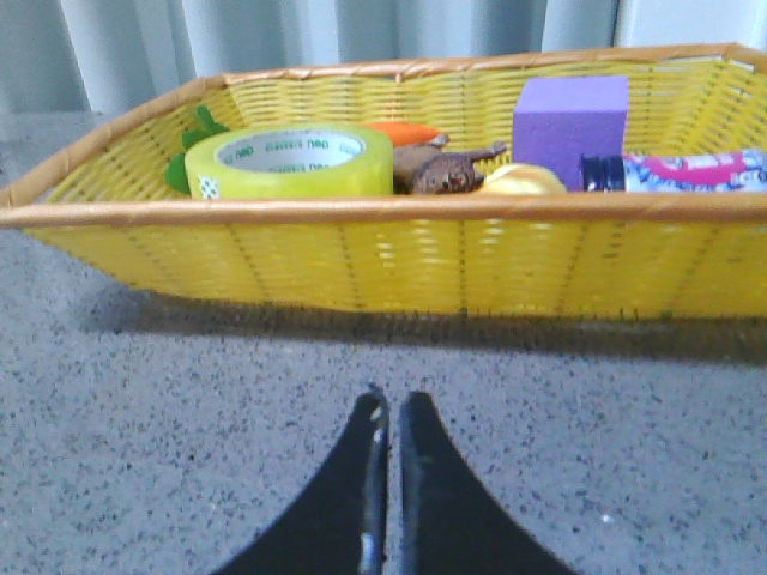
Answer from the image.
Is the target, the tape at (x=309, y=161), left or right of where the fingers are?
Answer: Left
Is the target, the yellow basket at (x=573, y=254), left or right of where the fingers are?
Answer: Right
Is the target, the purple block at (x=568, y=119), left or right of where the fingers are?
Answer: Right
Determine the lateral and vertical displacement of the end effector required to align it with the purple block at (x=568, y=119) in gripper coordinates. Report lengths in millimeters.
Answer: 103 millimeters right, 37 millimeters up
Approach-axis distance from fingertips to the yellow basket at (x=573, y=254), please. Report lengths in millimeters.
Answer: 106 millimeters
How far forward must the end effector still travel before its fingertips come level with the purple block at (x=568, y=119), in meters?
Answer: 0.238 meters
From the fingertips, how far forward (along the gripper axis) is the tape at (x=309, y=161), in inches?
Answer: 10.5 inches
